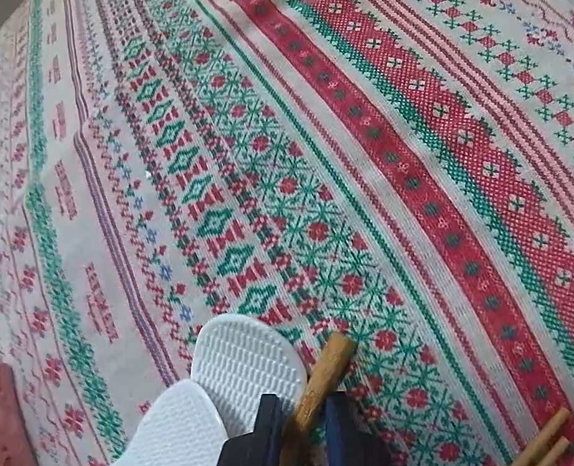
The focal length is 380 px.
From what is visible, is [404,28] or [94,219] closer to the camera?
[404,28]

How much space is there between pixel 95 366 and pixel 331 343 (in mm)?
113

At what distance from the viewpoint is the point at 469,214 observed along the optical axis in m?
0.12

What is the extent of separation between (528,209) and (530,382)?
59mm

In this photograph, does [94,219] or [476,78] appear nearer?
[476,78]

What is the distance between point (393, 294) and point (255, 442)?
66 mm

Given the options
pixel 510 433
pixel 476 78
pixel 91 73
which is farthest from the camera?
pixel 91 73

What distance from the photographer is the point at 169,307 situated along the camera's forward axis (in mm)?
150

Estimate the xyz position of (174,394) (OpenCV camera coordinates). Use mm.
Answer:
(-45, 61, 135)

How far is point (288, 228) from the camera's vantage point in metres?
0.14

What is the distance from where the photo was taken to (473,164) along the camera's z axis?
0.411 ft

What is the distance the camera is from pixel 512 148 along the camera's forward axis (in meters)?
0.12

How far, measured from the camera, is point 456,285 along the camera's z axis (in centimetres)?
11.7

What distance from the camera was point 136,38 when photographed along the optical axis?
0.703 ft

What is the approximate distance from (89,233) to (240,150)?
8.8cm

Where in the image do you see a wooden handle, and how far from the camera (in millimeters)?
[332,362], 118 millimeters

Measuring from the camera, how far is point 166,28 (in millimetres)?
205

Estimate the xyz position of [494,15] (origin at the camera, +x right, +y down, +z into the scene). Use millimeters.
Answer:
(89, -104, 136)
